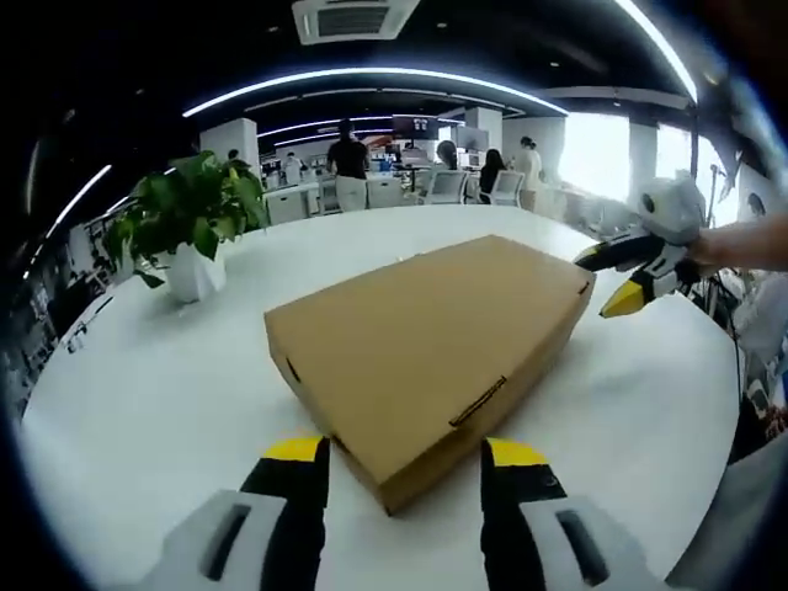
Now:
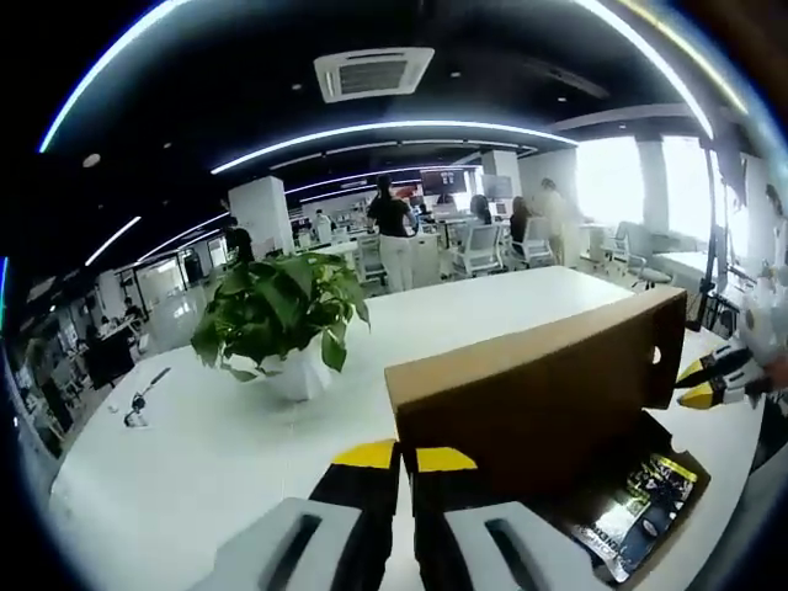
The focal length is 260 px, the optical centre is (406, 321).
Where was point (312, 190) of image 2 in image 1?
[286, 133]
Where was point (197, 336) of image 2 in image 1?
[109, 238]
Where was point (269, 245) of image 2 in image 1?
hidden
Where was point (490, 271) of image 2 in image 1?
hidden
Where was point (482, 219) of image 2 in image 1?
[447, 165]
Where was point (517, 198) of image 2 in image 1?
[492, 151]
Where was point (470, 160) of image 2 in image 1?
[454, 115]
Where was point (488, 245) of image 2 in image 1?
[451, 191]
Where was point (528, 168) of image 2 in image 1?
[513, 129]
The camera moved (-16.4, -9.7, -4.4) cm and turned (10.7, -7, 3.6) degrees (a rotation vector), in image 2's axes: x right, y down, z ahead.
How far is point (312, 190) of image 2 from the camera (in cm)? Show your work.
Match in image 1: (286, 133)
Lens distortion: too large to triangulate
Depth ≈ 516.8 cm
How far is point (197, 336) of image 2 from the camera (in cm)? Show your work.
Match in image 1: (109, 238)
Lens distortion: too large to triangulate
Depth ≈ 31.3 cm
